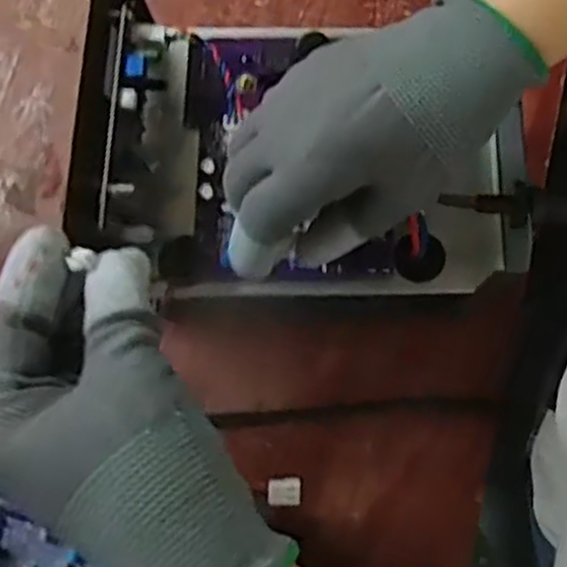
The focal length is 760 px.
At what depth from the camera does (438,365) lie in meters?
0.557

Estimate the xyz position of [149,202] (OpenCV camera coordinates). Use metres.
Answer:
(-0.069, -0.044, 0.414)

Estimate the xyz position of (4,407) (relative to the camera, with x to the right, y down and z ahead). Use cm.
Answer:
(-8.8, 3.8, 27.1)

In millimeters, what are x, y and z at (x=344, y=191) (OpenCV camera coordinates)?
(24, -37, 298)

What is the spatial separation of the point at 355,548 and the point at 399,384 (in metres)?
0.110

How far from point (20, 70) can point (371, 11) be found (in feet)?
0.860

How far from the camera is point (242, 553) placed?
0.253 m

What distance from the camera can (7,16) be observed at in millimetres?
587

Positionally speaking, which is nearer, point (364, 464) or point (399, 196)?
point (399, 196)

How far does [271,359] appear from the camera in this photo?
1.761 ft

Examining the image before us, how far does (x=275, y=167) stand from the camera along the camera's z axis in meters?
0.296

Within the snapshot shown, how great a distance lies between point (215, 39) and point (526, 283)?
0.296 metres

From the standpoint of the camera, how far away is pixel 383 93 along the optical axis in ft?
0.931

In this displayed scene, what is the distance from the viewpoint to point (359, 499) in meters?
0.511

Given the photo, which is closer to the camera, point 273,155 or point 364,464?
point 273,155

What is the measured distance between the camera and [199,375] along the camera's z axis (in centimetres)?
52.2

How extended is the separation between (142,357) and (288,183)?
8.0 centimetres

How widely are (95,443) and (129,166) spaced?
189 millimetres

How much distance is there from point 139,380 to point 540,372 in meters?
0.372

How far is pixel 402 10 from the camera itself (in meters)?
0.556
